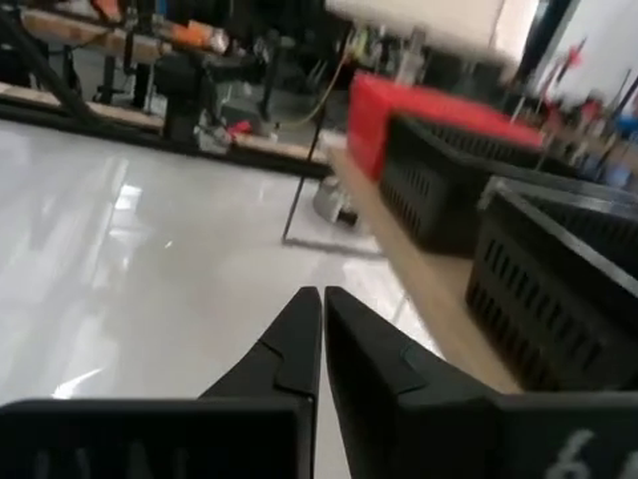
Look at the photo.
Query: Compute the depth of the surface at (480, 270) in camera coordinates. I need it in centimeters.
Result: The surface at (480, 270) is at a depth of 22 centimetres.
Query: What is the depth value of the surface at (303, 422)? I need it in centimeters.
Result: The camera sees the surface at (303, 422) at a depth of 4 centimetres.
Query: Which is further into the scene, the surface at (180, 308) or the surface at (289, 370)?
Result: Between the surface at (289, 370) and the surface at (180, 308), the one that lies farther from the camera is the surface at (180, 308).
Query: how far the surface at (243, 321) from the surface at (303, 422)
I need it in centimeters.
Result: The direct distance between the surface at (243, 321) and the surface at (303, 422) works out to 42 centimetres.
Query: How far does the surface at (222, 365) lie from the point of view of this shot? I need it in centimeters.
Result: From the viewpoint of this photo, the surface at (222, 365) is 38 centimetres away.
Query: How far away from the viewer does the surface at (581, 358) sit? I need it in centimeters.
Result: The camera sees the surface at (581, 358) at a depth of 16 centimetres.
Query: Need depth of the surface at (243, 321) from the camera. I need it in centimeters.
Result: The surface at (243, 321) lies at roughly 44 centimetres from the camera.
